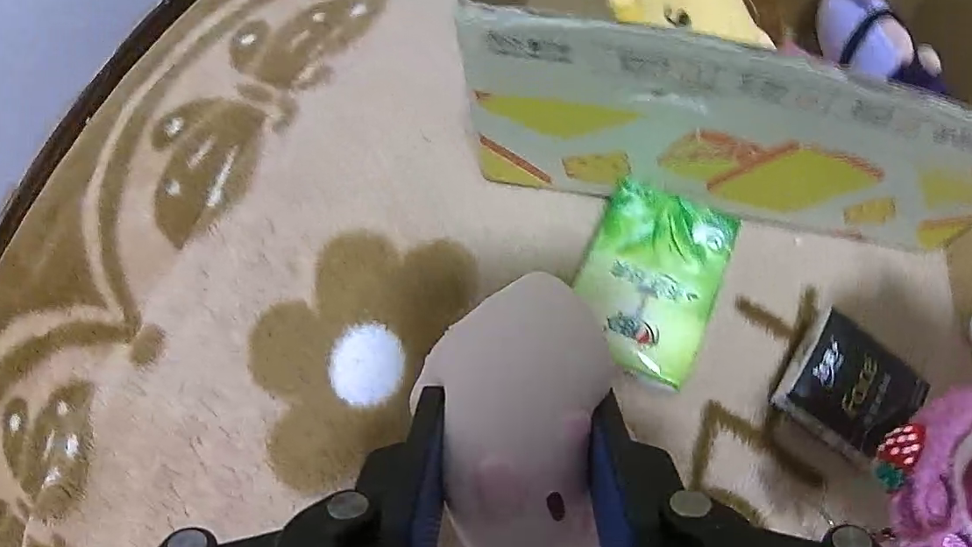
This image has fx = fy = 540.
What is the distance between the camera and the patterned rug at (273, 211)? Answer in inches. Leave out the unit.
9.7
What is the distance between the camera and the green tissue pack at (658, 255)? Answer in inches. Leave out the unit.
7.9
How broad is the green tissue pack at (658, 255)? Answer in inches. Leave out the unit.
2.1
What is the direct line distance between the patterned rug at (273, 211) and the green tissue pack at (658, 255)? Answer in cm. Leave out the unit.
18.1
